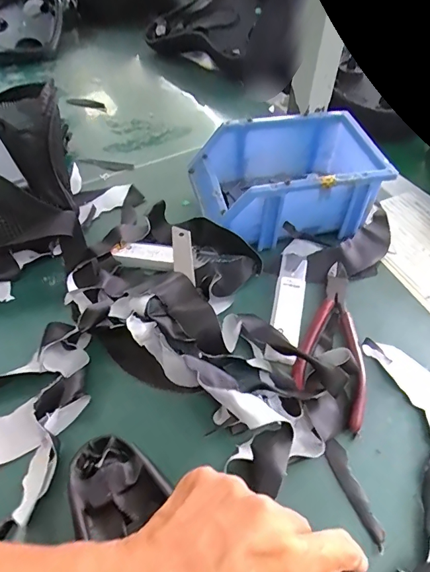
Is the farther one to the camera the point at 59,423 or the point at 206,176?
the point at 206,176

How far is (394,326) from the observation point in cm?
36.8

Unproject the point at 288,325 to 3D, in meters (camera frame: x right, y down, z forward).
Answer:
(0.062, 0.034, 0.354)

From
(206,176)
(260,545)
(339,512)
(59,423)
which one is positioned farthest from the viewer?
(206,176)

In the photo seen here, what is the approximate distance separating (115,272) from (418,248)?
0.307 metres

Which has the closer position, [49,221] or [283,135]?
[49,221]

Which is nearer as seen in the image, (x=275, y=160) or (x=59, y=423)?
(x=59, y=423)

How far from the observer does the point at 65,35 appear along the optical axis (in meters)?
0.801

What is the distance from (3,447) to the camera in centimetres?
29.0

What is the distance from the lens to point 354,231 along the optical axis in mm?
429

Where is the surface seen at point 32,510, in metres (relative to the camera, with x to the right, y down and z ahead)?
(-0.113, 0.140, 0.260)

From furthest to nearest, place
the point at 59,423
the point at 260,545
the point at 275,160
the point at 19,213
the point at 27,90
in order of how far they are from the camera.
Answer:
the point at 27,90 → the point at 275,160 → the point at 19,213 → the point at 59,423 → the point at 260,545

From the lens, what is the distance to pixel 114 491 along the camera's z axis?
0.790 feet

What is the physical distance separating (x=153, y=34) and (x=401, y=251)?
60.5 cm

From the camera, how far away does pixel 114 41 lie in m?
0.809

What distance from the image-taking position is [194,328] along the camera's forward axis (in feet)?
1.117

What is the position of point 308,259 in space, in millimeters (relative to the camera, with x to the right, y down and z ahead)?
(91, -26, 406)

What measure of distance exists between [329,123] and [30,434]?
1.364ft

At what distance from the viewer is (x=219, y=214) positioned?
0.393 meters

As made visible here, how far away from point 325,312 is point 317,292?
0.027m

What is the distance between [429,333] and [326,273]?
103mm

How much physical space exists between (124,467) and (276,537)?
104 mm

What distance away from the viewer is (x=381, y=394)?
327mm
